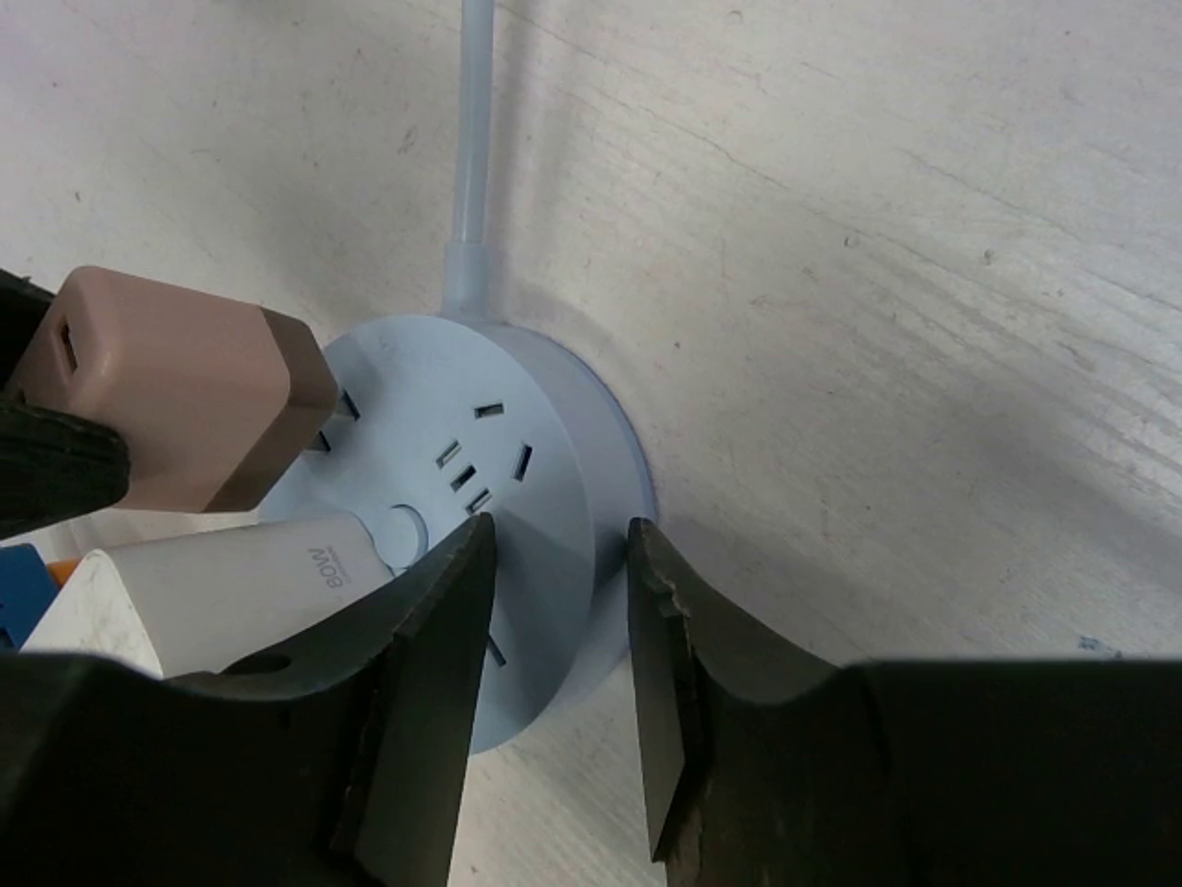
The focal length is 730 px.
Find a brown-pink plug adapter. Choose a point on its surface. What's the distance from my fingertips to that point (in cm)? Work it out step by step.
Where the fingertips would meet: at (560, 534), depth ≈ 14.9 cm
Brown-pink plug adapter: at (215, 387), depth ≈ 12.4 cm
Forward = object depth - fingertip depth = 12.4 - 14.9 = -2.5 cm
Right of the fingertips ≈ -5.9 cm
Down from the fingertips ≈ -2.8 cm
Total distance = √(forward² + right² + down²) = √((-2.5)² + (-5.9)² + (-2.8)²) = 7.0 cm
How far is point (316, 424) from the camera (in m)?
0.145
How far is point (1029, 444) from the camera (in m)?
0.128
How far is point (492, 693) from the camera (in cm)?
15.3
